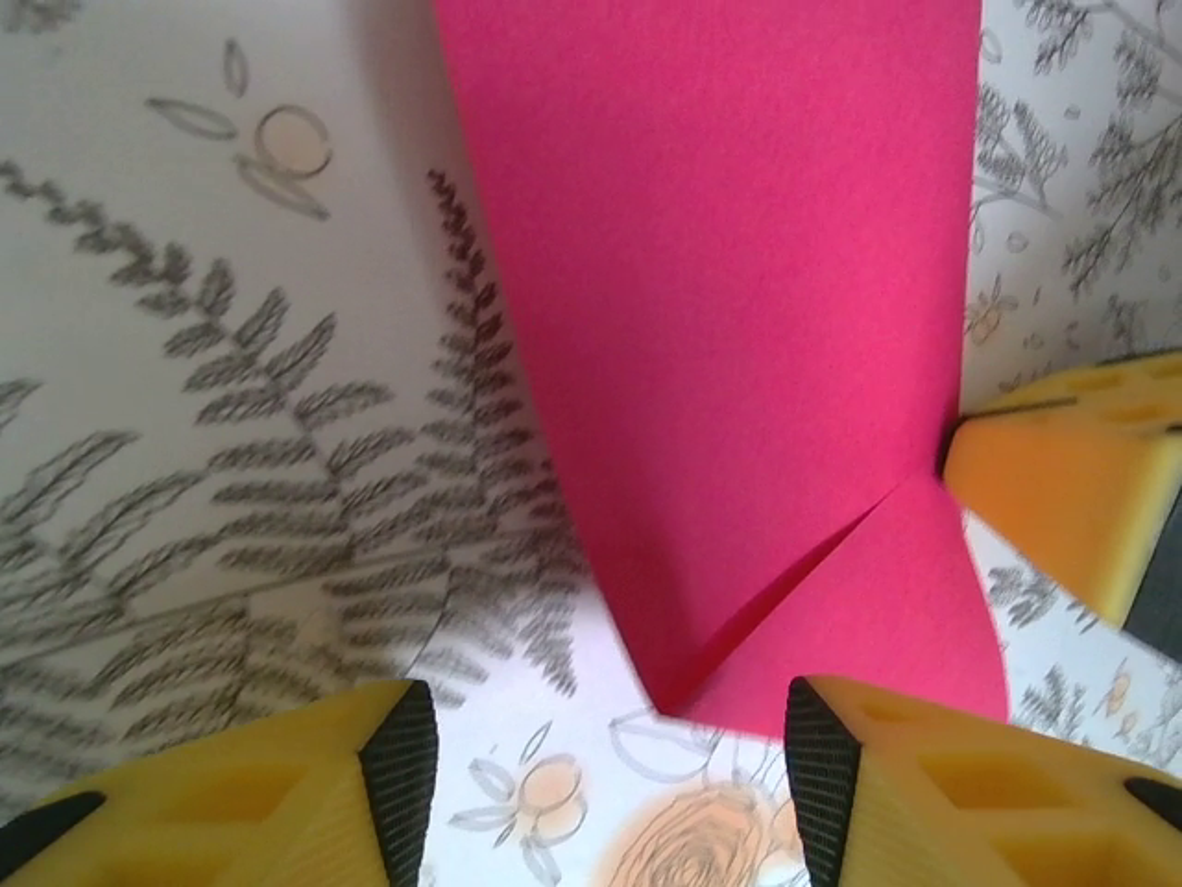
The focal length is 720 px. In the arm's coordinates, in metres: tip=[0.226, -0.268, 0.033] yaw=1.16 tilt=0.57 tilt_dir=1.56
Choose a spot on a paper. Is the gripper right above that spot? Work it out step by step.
Paper: pixel (739, 315)
Where the gripper would land: (545, 643)
Offset right in the picture ≈ 0.033 m
Offset up in the picture ≈ 0.048 m
Picture right, in the arm's axes = (cos(yaw), sin(yaw)) = (cos(1.16), sin(1.16)) = (0.399, 0.917)
Picture up, in the arm's axes = (-sin(yaw), cos(yaw)) = (-0.917, 0.399)
Move = offset right · picture right + offset up · picture up = 0.033 · (0.399, 0.917) + 0.048 · (-0.917, 0.399) = (-0.031, 0.049) m
Target = tip + move = (0.226, -0.268) + (-0.031, 0.049) = (0.195, -0.219) m
Length of the move = √((-0.031)² + 0.049²) = 0.058 m
Lined up (within 0.02 m)? 0.058 ≥ 0.02, so no
